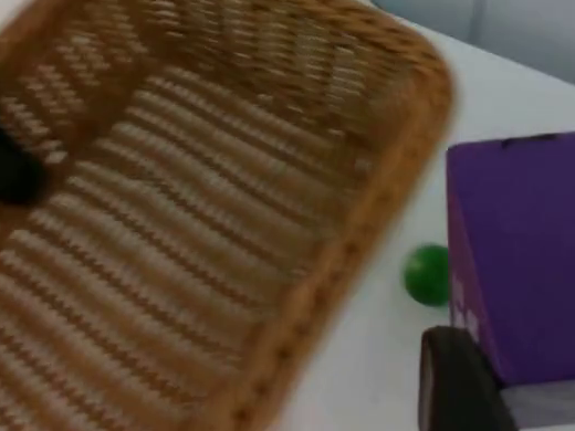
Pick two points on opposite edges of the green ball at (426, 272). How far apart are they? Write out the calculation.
Physical size ≈ 4.2 cm
Endpoints: (426, 245), (426, 304)
Apparent size = 304 − 245 = 59 px
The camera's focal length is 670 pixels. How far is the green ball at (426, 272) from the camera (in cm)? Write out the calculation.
Depth = focal length × physical size ÷ apparent size = 670 × 4.2 ÷ 59 = 47.7 cm
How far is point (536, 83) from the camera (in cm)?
59.5
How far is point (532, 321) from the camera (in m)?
0.104
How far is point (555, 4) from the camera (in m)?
0.579
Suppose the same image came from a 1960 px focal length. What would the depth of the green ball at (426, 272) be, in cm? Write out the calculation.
Depth = focal length × physical size ÷ apparent size = 1960 × 4.2 ÷ 59 = 139.5 cm
